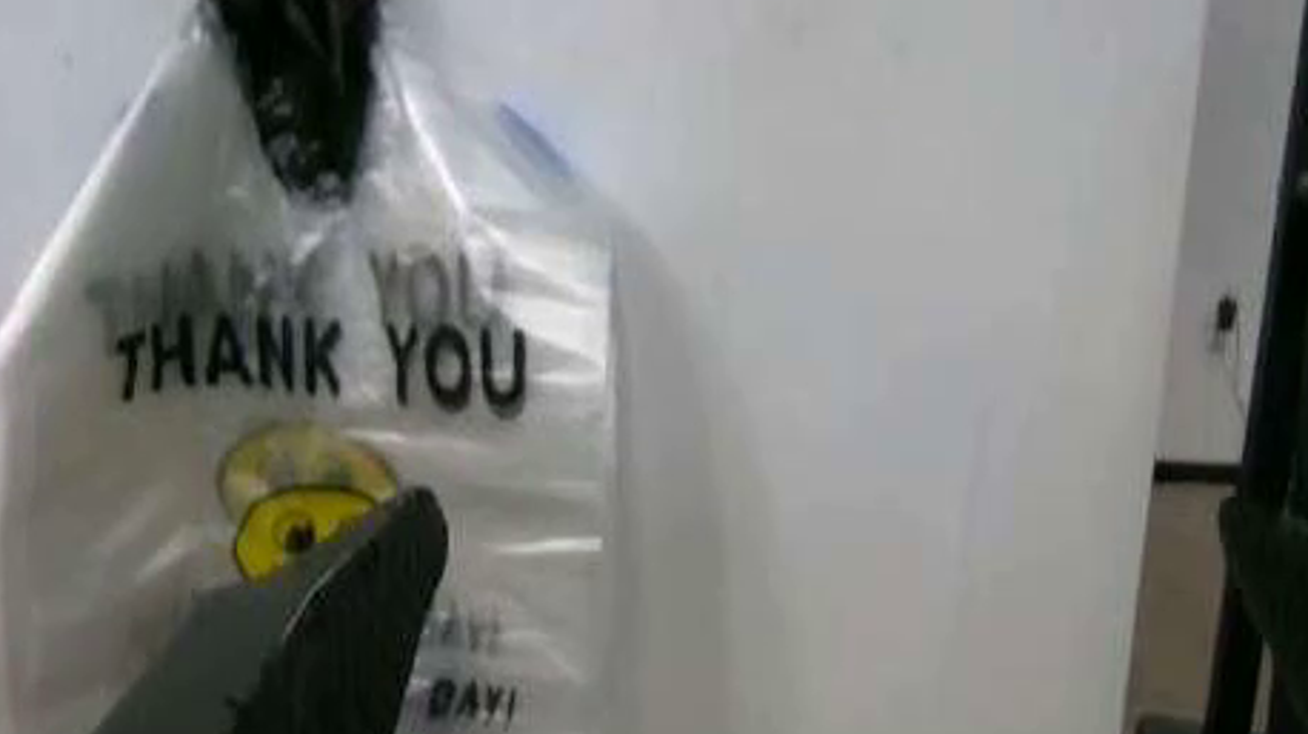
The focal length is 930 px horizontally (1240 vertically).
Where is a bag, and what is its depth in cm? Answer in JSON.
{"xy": [318, 289], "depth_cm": 48.9}
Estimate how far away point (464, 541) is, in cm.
48.8
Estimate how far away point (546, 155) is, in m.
0.492
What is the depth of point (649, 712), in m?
0.571
